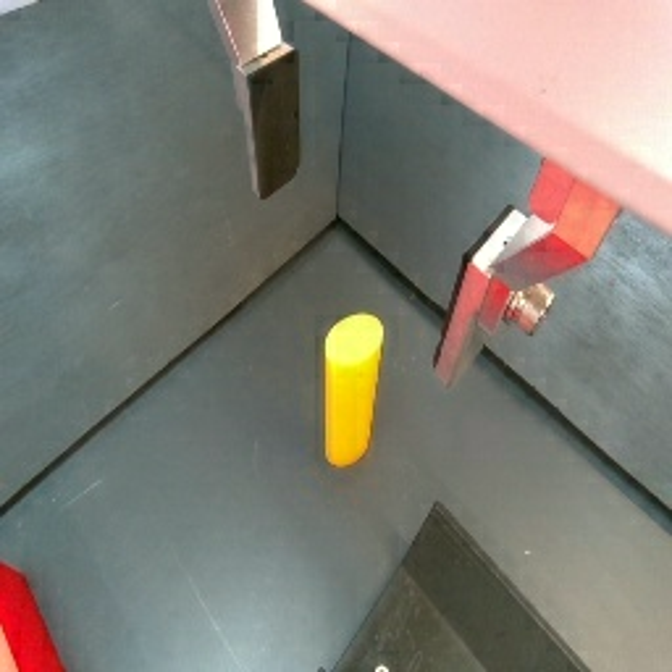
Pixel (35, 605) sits 25 centimeters from the camera.
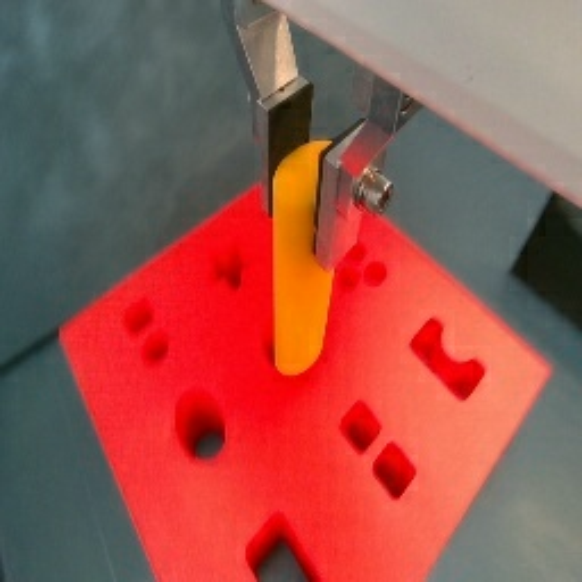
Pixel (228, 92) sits 35 centimeters from the camera.
